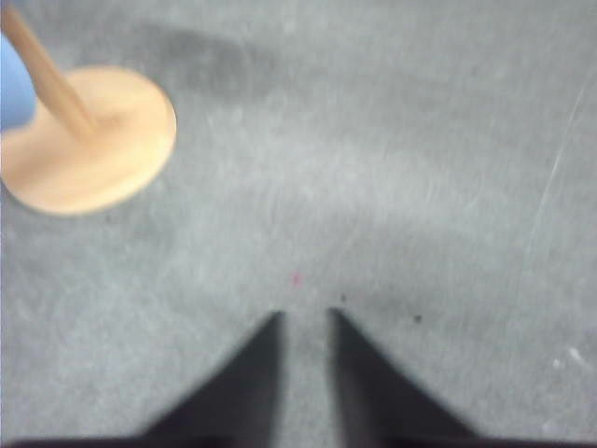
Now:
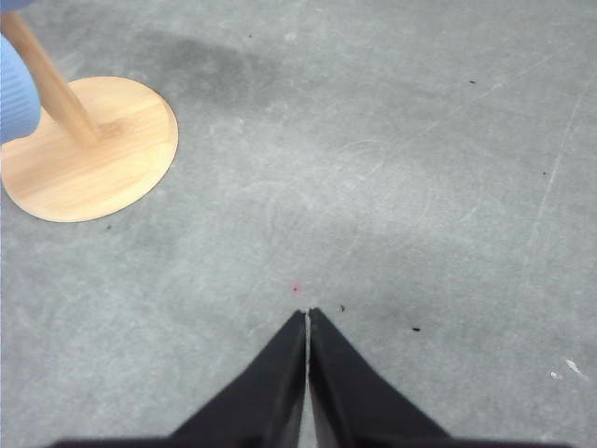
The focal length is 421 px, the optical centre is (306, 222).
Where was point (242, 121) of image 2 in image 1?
[240, 112]
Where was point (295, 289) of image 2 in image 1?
[295, 280]
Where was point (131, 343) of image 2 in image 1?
[131, 334]
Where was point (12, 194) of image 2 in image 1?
[10, 186]
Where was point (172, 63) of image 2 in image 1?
[170, 53]
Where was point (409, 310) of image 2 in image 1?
[411, 300]
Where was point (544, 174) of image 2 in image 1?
[547, 163]
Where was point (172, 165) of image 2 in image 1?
[170, 157]
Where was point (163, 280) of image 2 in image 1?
[163, 271]
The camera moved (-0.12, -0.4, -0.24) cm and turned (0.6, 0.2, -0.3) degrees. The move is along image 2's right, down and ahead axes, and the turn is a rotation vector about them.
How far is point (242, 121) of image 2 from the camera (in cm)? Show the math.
Match in image 1: (240, 112)
Lens distortion: small
Without the rotation = (240, 112) rotated by (-0.6, -0.2, 0.3) degrees = (239, 116)
Parallax in y = 116 - 121 = -5 px, too small to triangulate
Depth by eye ≈ 38.7 cm
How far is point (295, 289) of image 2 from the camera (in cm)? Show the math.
Match in image 1: (295, 280)
Lens distortion: small
Without the rotation = (295, 280) rotated by (-0.6, -0.2, 0.3) degrees = (293, 284)
Parallax in y = 284 - 289 = -5 px, too small to triangulate
Depth by eye ≈ 31.3 cm
